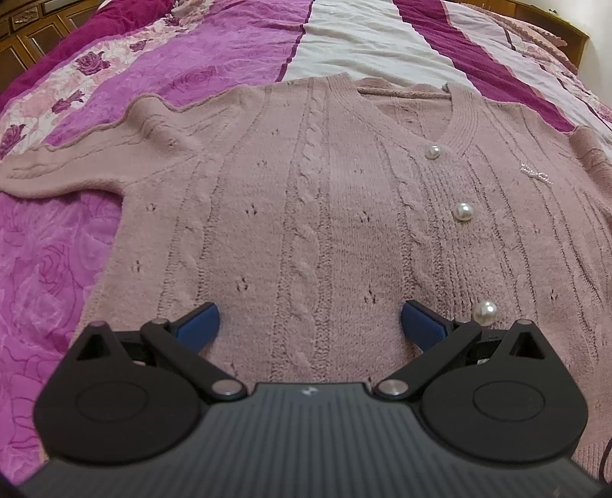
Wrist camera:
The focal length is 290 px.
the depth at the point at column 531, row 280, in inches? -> Roughly 5.5 inches.
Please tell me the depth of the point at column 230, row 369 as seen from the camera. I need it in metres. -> 0.125 metres, roughly.
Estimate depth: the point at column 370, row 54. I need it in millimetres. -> It's about 403 millimetres away.
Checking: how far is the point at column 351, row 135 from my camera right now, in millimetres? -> The depth is 242 millimetres.
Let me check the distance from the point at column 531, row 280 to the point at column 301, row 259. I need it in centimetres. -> approx 14.9 centimetres
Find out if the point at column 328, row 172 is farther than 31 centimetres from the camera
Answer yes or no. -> No
